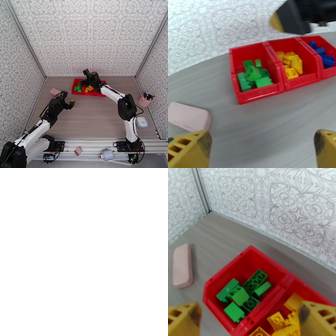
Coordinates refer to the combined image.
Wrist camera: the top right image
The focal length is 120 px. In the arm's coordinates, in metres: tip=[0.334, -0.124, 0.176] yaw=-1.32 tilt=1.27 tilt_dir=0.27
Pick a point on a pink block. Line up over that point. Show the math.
Pink block: at (188, 116)
Going straight down, the gripper lands at: (264, 160)
Gap right in the picture: about -0.195 m
Gap up in the picture: about 0.088 m
Picture right, in the arm's axes = (cos(yaw), sin(yaw)) = (cos(-1.32), sin(-1.32)) = (0.248, -0.969)
Picture up, in the arm's axes = (-sin(yaw), cos(yaw)) = (0.969, 0.248)
Move = gap right * picture right + gap up * picture up = -0.195 * (0.248, -0.969) + 0.088 * (0.969, 0.248) = (0.037, 0.211) m
Goal = tip + move = (0.334, -0.124) + (0.037, 0.211) = (0.371, 0.087) m
Length of the move = sqrt(0.037^2 + 0.211^2) = 0.214 m
Lined up to begin with (within 0.02 m)? 0.214 >= 0.02, so no
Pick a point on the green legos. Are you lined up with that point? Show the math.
Green legos: at (253, 76)
Going straight down, the gripper lands at: (264, 160)
Gap right in the picture: about -0.024 m
Gap up in the picture: about 0.213 m
Picture right, in the arm's axes = (cos(yaw), sin(yaw)) = (cos(-1.32), sin(-1.32)) = (0.248, -0.969)
Picture up, in the arm's axes = (-sin(yaw), cos(yaw)) = (0.969, 0.248)
Move = gap right * picture right + gap up * picture up = -0.024 * (0.248, -0.969) + 0.213 * (0.969, 0.248) = (0.200, 0.076) m
Goal = tip + move = (0.334, -0.124) + (0.200, 0.076) = (0.534, -0.048) m
Length of the move = sqrt(0.200^2 + 0.076^2) = 0.214 m
Lined up (within 0.02 m)? 0.214 >= 0.02, so no
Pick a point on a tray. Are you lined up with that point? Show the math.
Tray: at (260, 96)
Going straight down, the gripper lands at: (264, 160)
Gap right in the picture: about -0.008 m
Gap up in the picture: about 0.152 m
Picture right, in the arm's axes = (cos(yaw), sin(yaw)) = (cos(-1.32), sin(-1.32)) = (0.248, -0.969)
Picture up, in the arm's axes = (-sin(yaw), cos(yaw)) = (0.969, 0.248)
Move = gap right * picture right + gap up * picture up = -0.008 * (0.248, -0.969) + 0.152 * (0.969, 0.248) = (0.145, 0.045) m
Goal = tip + move = (0.334, -0.124) + (0.145, 0.045) = (0.479, -0.079) m
Length of the move = sqrt(0.145^2 + 0.045^2) = 0.152 m
Lined up (within 0.02 m)? 0.152 >= 0.02, so no
